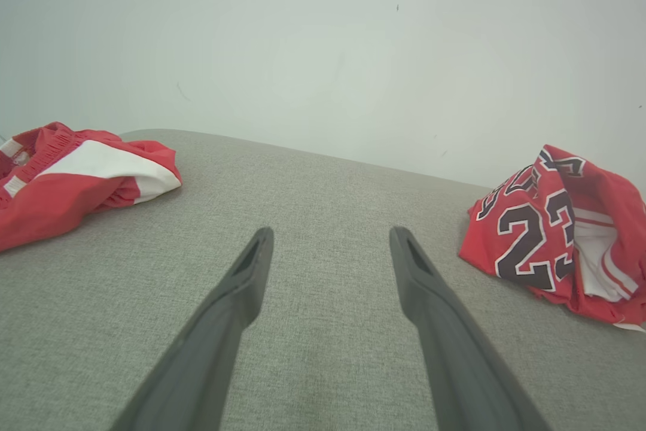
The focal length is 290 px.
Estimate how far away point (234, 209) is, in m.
0.287
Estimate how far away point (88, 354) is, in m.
0.165
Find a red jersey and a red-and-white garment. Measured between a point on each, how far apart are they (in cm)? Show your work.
Red jersey: pixel (561, 230), depth: about 23.6 cm
Red-and-white garment: pixel (46, 179), depth: about 20.8 cm
Offset across the image: about 41.1 cm
Depth offset = 23.6 - 20.8 = 2.8 cm
Straight-line distance = sqrt(offset across the image^2 + depth offset^2) = sqrt(41.1^2 + 2.8^2) = 41.2 cm
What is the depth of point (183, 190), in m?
0.301
